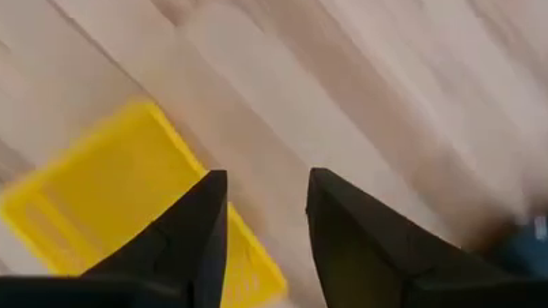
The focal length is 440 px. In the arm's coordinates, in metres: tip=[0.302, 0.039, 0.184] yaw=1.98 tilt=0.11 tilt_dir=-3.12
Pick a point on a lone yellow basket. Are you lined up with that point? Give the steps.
Lone yellow basket: at (106, 199)
Going straight down, the gripper lands at: (232, 67)
Gap right in the image ≈ -0.091 m
Gap up in the image ≈ -0.097 m
Image right, in the arm's axes = (cos(yaw), sin(yaw)) = (cos(1.98), sin(1.98)) = (-0.398, 0.917)
Image up, in the arm's axes = (-sin(yaw), cos(yaw)) = (-0.917, -0.398)
Move = gap right × image right + gap up × image up = -0.091 × (-0.398, 0.917) + (-0.097) × (-0.917, -0.398) = (0.125, -0.045) m
Goal = tip + move = (0.302, 0.039) + (0.125, -0.045) = (0.427, -0.006) m
Length of the move = √(0.125² + (-0.045)²) = 0.133 m
Lined up (within 0.02 m)? 0.133 ≥ 0.02, so no
